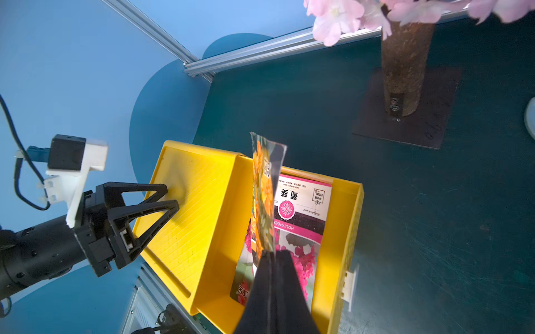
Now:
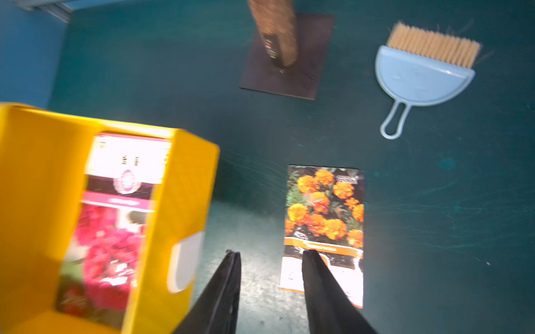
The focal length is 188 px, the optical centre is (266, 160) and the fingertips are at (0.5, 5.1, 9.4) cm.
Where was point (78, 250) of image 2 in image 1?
[248, 255]
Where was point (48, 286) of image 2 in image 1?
[227, 277]
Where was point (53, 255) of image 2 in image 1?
[228, 255]
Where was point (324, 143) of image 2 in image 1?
[455, 195]
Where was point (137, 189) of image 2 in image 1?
[292, 217]
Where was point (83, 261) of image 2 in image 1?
[252, 265]
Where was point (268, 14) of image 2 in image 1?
[403, 81]
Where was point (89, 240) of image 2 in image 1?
[256, 249]
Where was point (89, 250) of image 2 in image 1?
[256, 257]
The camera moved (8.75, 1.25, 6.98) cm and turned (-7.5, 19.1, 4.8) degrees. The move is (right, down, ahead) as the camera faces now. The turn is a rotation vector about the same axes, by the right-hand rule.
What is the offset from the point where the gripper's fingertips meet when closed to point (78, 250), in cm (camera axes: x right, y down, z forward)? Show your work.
In image 1: (248, 255)
Lens distortion: small
Without the rotation = (248, 255) rotated by (7.5, -19.1, -4.8) degrees = (191, 236)
Disparity in x = 191 - 78 = 113 px
Pixels from centre = 191 - 266 = -75 px
Depth = (focal length · move right - pixels from centre · move ahead) / disparity = (188 · 8.75 - (-75) · 6.98) / 113 = (1645 - (-523.5)) / 113 = 2168.5 / 113 = 19.2 cm
Right of the camera ≈ -19.3 cm
Down from the camera ≈ 8.7 cm
Offset = (right, down, depth) - fingertips = (-19.3, 8.7, 19.2) - (0.5, 5.1, 9.4) = (-19.8, 3.6, 9.8) cm
If I closed now, would that point be between the fingertips? no
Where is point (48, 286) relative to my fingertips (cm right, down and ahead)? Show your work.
In image 1: (227, 277)
Lens distortion: small
Without the rotation = (227, 277) rotated by (7.5, -19.1, -4.8) degrees = (170, 262)
Disparity in x = 170 - 48 = 122 px
Pixels from centre = 170 - 266 = -96 px
Depth = (focal length · move right - pixels from centre · move ahead) / disparity = (188 · 8.75 - (-96) · 6.98) / 122 = (1645 - (-670.08)) / 122 = 2315.08 / 122 = 19.0 cm
Right of the camera ≈ -22.1 cm
Down from the camera ≈ 12.0 cm
Offset = (right, down, depth) - fingertips = (-22.1, 12.0, 19.0) - (0.5, 5.1, 9.4) = (-22.6, 6.9, 9.6) cm
If I closed now, would that point be between the fingertips? no
